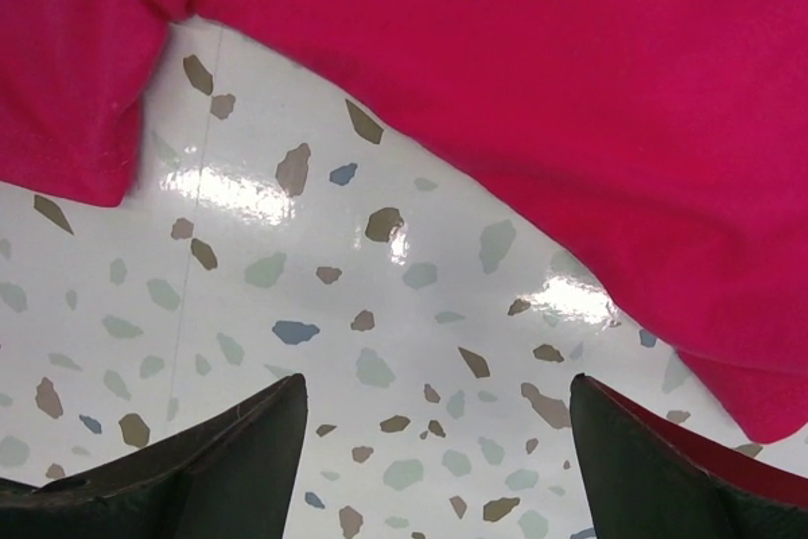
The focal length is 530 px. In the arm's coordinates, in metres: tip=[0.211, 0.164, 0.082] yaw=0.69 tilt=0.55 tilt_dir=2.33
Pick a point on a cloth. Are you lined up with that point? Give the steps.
Cloth: pixel (675, 134)
Spot straight below the gripper: (445, 311)
Gap right in the image ≈ 0.080 m
Gap up in the image ≈ 0.070 m
Image right, in the arm's axes = (cos(yaw), sin(yaw)) = (cos(0.69), sin(0.69)) = (0.771, 0.637)
Image up, in the arm's axes = (-sin(yaw), cos(yaw)) = (-0.637, 0.771)
Move = gap right * image right + gap up * image up = 0.080 * (0.771, 0.637) + 0.070 * (-0.637, 0.771) = (0.017, 0.105) m
Goal = tip + move = (0.211, 0.164) + (0.017, 0.105) = (0.228, 0.269) m
Length of the move = sqrt(0.017^2 + 0.105^2) = 0.106 m
Lined up (within 0.02 m)? 0.106 >= 0.02, so no
